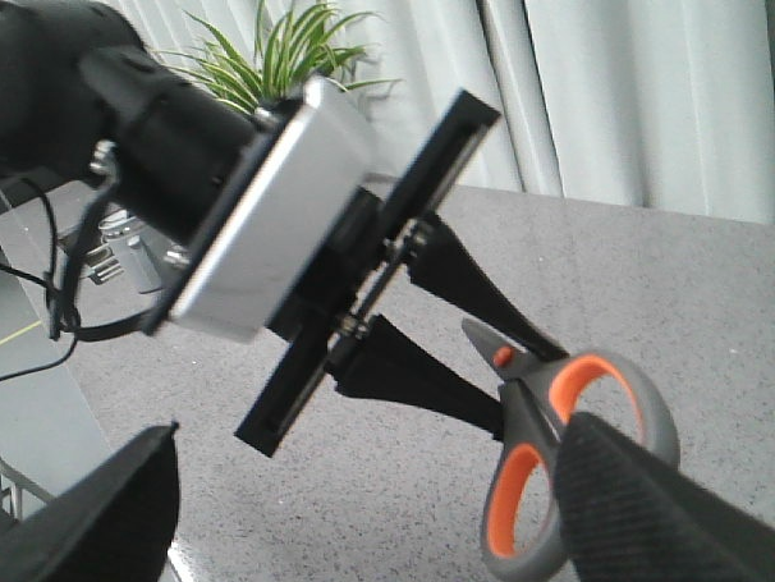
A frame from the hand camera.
(1) To get my fingers lined up with the scissors, which way and how far do I move sideways?
Solution: About 6.4 cm to the right, I think.
(2) Would the gripper still be short of the scissors after advancing 20 cm in the direction it points?
Solution: No
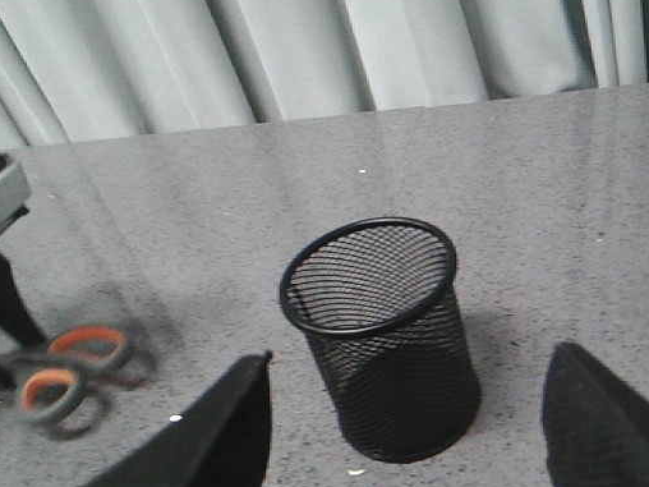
(3) To get my fingers lined up with the scissors at pixel x=77, y=358, which way and how far do I move sideways?
Solution: About 21.9 cm to the left, I think.
(4) Would the gripper still be short of the scissors at pixel x=77, y=358 after advancing 60 cm in the direction it points?
Solution: No
